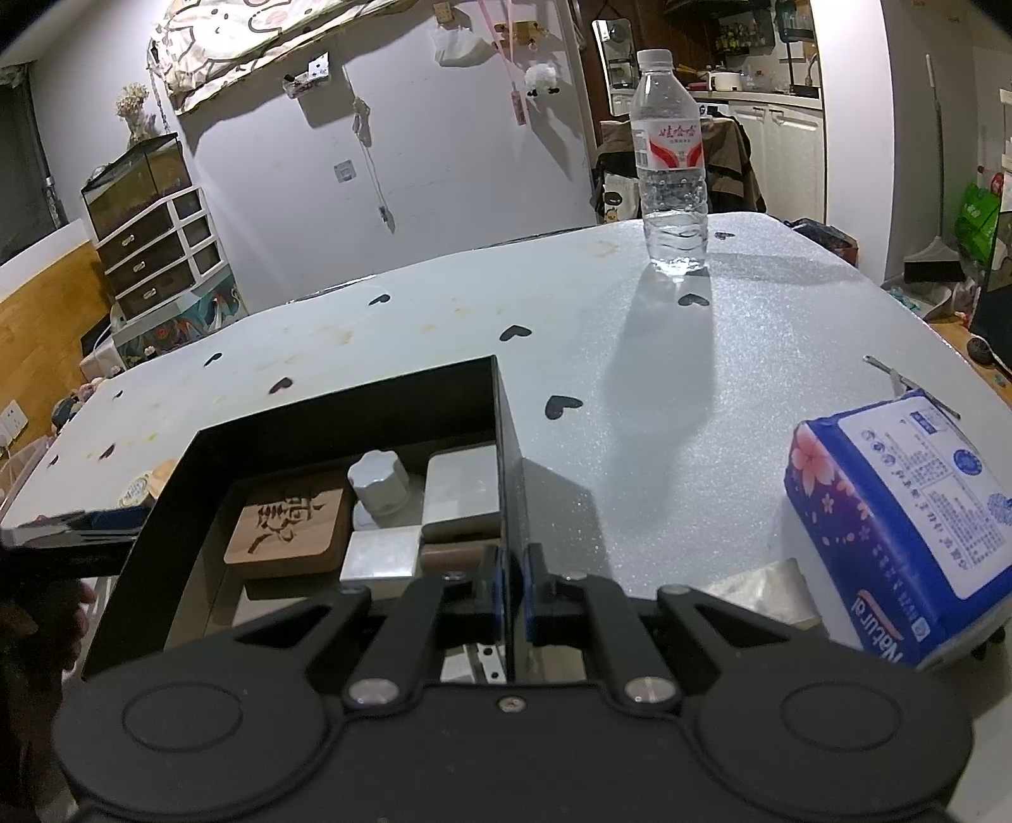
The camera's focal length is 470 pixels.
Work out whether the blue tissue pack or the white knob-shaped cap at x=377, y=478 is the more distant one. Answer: The white knob-shaped cap
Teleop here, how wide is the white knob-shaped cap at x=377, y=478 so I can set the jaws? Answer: Approximately 1.1 in
